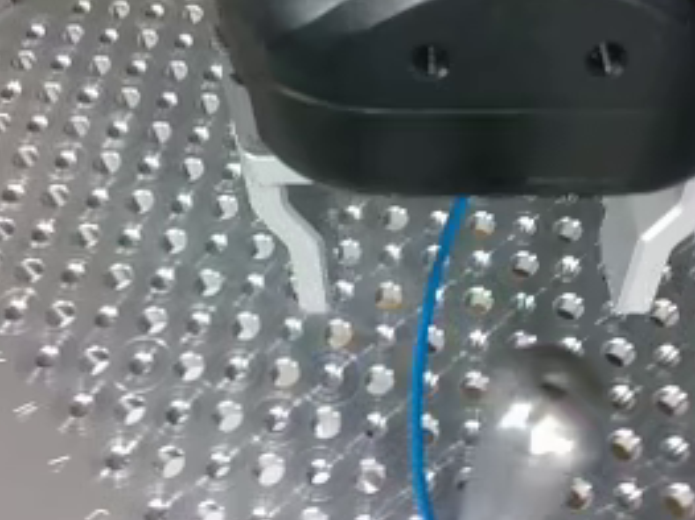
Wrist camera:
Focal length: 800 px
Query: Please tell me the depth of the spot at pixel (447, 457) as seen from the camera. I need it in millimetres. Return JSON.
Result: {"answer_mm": 224}
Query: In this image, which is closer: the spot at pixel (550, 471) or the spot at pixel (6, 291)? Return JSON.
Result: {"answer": "spot at pixel (550, 471)"}
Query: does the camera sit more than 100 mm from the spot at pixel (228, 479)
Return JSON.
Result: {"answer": true}
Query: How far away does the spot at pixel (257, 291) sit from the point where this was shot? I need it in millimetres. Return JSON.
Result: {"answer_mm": 253}
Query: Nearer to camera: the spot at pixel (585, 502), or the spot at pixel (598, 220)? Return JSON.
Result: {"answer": "spot at pixel (585, 502)"}
